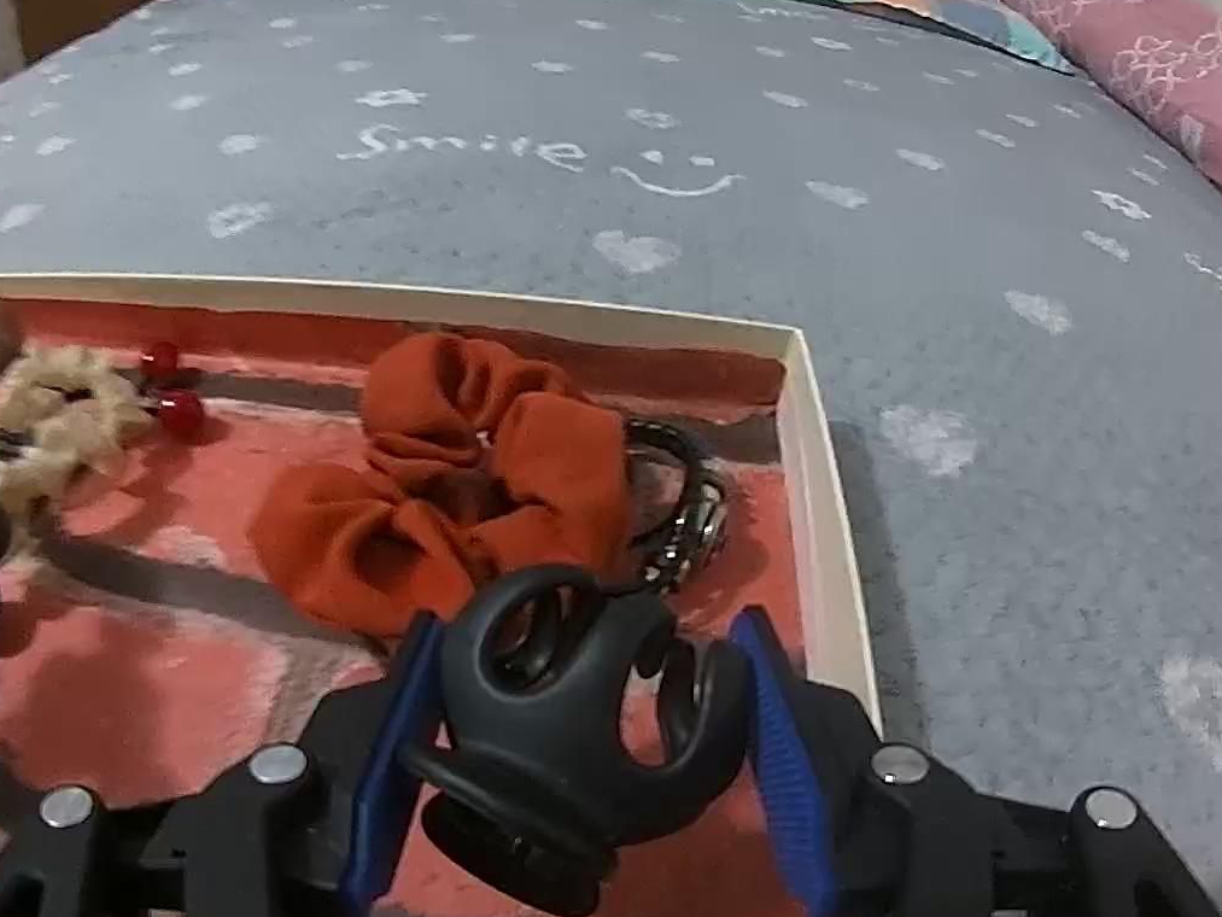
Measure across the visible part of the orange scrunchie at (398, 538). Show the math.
True size ≈ 9.1 cm
Opposite edges: (249, 532), (622, 421)
Apparent size = √((622 − 249)² + (532 − 421)²) = 389 px
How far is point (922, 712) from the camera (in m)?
0.165
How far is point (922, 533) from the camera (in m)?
0.211
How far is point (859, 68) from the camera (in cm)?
71.1
